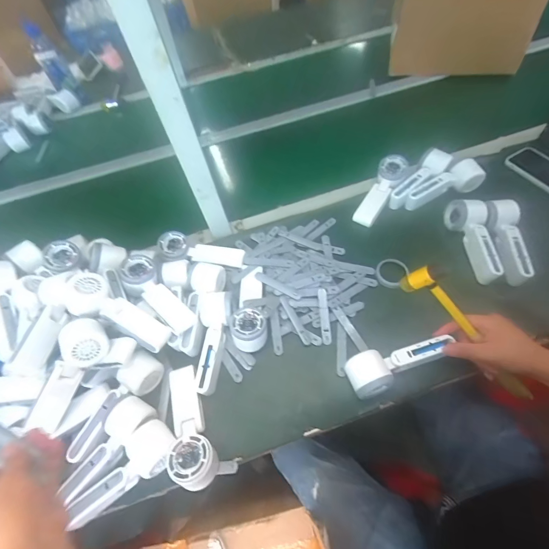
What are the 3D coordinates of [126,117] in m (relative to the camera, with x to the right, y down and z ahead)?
(-0.490, -0.521, 1.045)

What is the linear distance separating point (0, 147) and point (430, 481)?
4.838 feet

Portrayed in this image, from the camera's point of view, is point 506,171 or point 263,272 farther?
point 506,171

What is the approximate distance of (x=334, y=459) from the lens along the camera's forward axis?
58.8 centimetres

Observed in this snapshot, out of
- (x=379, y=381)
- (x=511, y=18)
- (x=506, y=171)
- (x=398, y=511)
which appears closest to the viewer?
(x=379, y=381)

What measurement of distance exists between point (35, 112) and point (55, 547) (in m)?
1.07

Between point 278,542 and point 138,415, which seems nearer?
point 138,415

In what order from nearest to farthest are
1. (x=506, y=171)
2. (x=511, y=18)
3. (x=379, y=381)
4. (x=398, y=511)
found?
(x=379, y=381) → (x=398, y=511) → (x=506, y=171) → (x=511, y=18)

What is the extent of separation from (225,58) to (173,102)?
2.841ft

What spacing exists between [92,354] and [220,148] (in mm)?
711

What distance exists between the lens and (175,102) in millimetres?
419

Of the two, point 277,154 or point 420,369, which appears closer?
point 420,369

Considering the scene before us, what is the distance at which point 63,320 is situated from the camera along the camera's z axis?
0.50 meters

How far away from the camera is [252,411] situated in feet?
1.57

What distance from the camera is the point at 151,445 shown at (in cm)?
42.8

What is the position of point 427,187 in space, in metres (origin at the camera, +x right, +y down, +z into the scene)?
(0.311, -0.177, 0.640)

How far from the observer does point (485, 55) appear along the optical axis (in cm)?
95.3

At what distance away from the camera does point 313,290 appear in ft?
1.82

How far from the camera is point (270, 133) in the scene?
36.65 inches

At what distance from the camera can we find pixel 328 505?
1.756 feet

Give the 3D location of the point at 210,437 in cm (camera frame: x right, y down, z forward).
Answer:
(-9.2, 23.6, 45.7)

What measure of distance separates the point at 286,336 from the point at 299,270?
122mm

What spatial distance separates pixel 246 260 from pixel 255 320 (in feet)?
0.45
